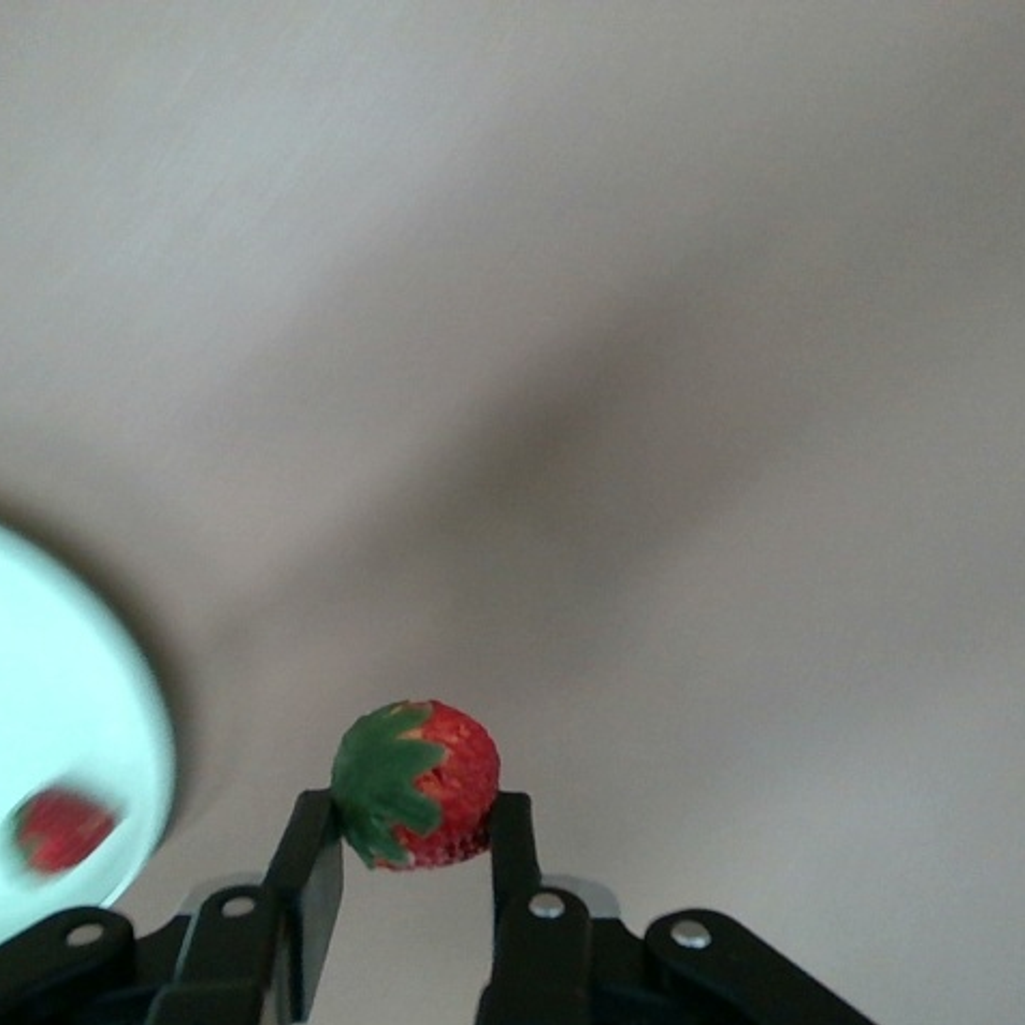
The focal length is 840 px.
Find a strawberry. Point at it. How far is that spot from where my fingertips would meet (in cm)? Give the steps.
Where the fingertips would meet: pixel (412, 839), depth ≈ 16.4 cm
Strawberry: pixel (417, 763), depth ≈ 14.8 cm
Forward = object depth − fingertip depth = 14.8 − 16.4 = -1.6 cm
Right of the fingertips ≈ 0.2 cm
Down from the fingertips ≈ -2.0 cm
Distance = √(forward² + right² + down²) = √((-1.6)² + 0.2² + (-2.0)²) = 2.6 cm
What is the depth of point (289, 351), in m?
0.267
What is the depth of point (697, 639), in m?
0.319
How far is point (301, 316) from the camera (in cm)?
26.4
